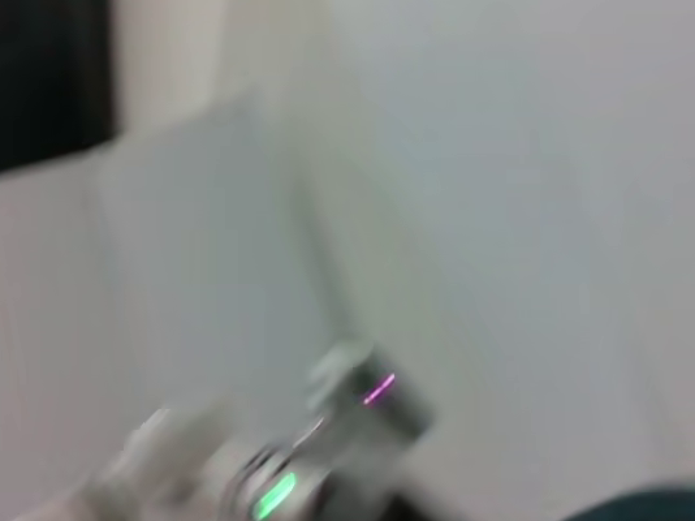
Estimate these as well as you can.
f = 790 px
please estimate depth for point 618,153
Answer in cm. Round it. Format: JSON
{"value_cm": 69}

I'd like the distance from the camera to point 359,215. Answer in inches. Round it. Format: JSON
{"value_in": 50}

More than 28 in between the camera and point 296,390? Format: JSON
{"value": true}

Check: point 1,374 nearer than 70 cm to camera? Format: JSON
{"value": false}

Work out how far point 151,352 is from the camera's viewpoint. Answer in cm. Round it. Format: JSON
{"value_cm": 143}

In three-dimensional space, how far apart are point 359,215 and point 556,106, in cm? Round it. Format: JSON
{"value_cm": 55}

